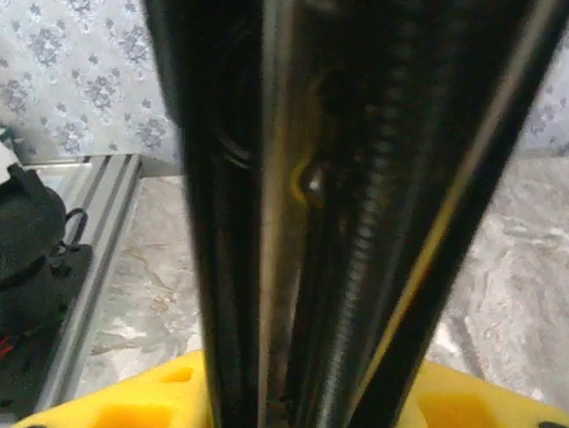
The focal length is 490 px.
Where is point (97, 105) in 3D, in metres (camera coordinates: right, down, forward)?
(-0.258, -0.150, 0.663)

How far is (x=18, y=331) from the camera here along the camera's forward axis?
42.3 centimetres

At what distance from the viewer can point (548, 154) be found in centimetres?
76.4

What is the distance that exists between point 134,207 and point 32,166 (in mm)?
202

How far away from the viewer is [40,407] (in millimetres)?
384

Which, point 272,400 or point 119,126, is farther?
point 119,126

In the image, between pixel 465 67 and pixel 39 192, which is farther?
pixel 39 192

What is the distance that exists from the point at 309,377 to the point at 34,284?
409 mm

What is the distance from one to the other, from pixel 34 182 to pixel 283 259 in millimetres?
379

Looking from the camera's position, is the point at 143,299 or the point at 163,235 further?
the point at 163,235

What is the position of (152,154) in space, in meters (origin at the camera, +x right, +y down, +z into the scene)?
(-0.196, -0.088, 0.715)

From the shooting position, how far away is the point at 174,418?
7.0cm

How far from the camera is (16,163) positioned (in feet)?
1.22

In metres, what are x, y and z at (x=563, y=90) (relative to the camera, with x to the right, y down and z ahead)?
(0.411, -0.182, 0.699)

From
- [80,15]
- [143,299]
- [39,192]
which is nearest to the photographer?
[39,192]

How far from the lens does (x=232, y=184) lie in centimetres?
5.0

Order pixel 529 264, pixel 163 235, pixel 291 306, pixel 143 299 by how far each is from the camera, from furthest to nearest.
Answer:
pixel 163 235 > pixel 529 264 > pixel 143 299 > pixel 291 306

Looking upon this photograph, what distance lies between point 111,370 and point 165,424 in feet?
1.23

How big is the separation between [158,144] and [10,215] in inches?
14.14

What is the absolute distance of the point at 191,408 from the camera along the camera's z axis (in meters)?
0.07

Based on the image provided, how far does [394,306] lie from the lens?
0.164ft

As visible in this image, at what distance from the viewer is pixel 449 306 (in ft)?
1.51

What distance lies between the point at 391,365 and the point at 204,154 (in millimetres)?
32
